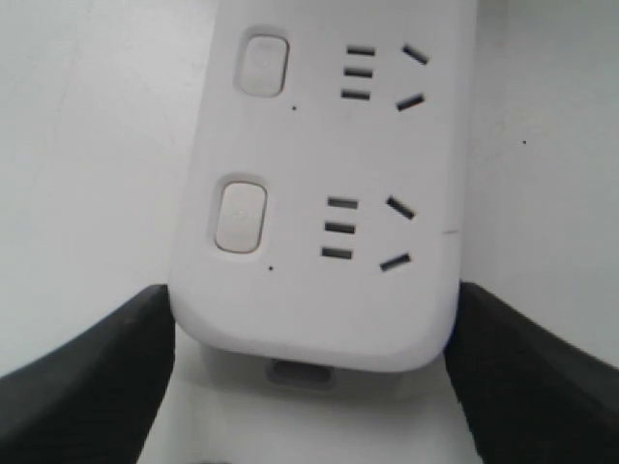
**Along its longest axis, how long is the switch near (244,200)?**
0.7 in.

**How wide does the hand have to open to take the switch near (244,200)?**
0.4 in.

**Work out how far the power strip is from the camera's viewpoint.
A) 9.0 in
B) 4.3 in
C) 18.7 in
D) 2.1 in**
B)

